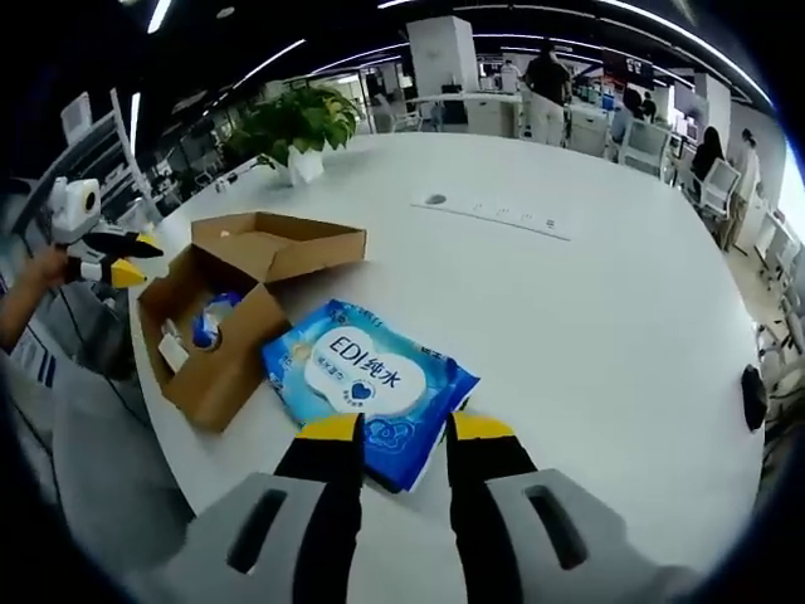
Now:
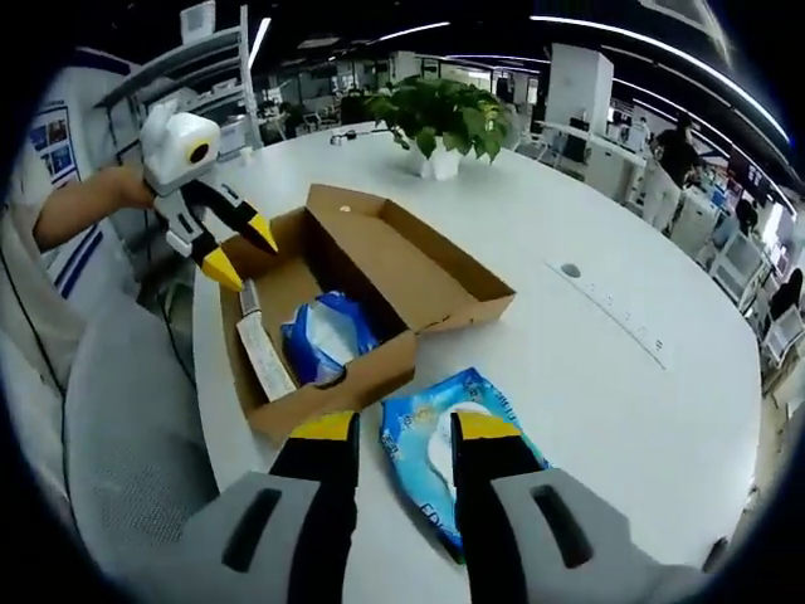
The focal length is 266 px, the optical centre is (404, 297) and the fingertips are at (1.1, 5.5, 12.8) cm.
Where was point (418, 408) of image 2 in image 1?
[293, 346]
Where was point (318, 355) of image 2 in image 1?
[211, 335]
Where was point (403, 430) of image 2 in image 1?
[286, 370]
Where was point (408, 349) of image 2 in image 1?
[267, 300]
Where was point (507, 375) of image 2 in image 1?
[381, 300]
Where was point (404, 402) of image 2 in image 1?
[278, 344]
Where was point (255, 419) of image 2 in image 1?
[169, 392]
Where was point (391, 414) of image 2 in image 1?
[271, 359]
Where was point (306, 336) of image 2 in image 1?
[203, 329]
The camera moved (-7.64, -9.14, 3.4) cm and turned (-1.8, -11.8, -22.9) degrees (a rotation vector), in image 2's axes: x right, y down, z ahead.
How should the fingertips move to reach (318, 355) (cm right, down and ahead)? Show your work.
Match in image 1: (211, 335)
Lens distortion: too large to triangulate
Estimated depth ≈ 22.8 cm
Right of the camera ≈ -7.7 cm
Down from the camera ≈ 5.3 cm
Offset = (right, down, depth) − fingertips = (-7.7, 5.3, 22.8) − (1.1, 5.5, 12.8) = (-8.8, -0.2, 10.0) cm
Would closing now pinch that exact spot? no
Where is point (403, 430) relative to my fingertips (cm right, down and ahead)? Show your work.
Match in image 1: (286, 370)
Lens distortion: too large to triangulate
Estimated depth ≈ 20.3 cm
Right of the camera ≈ -0.1 cm
Down from the camera ≈ 11.2 cm
Offset = (right, down, depth) − fingertips = (-0.1, 11.2, 20.3) − (1.1, 5.5, 12.8) = (-1.2, 5.7, 7.5) cm
Would closing now pinch that exact spot? no
